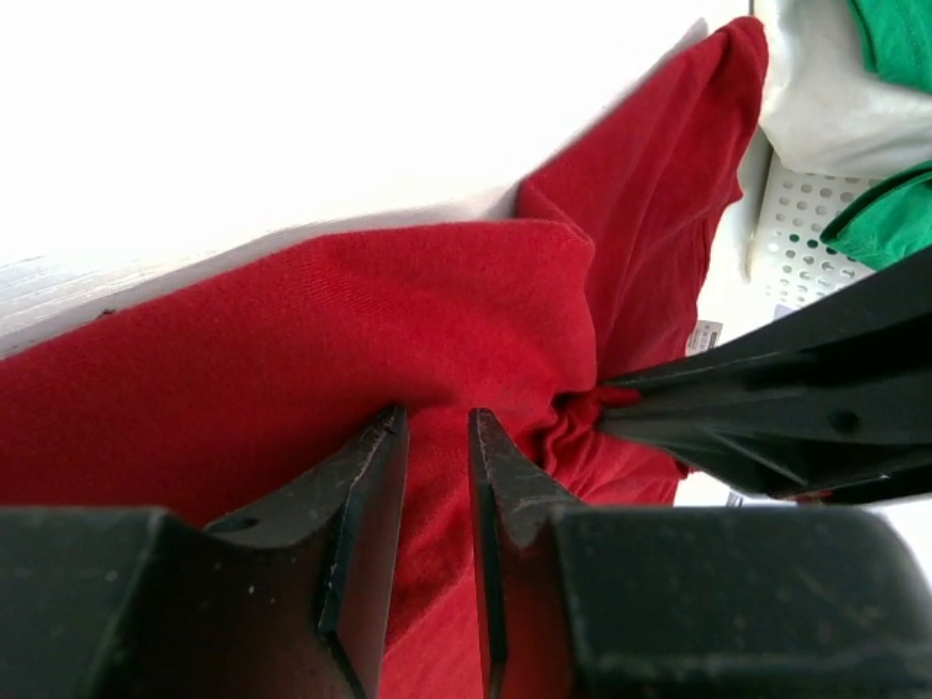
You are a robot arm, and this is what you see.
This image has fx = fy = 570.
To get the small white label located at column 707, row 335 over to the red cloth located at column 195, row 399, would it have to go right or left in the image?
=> Left
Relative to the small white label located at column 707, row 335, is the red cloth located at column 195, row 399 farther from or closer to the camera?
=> Closer
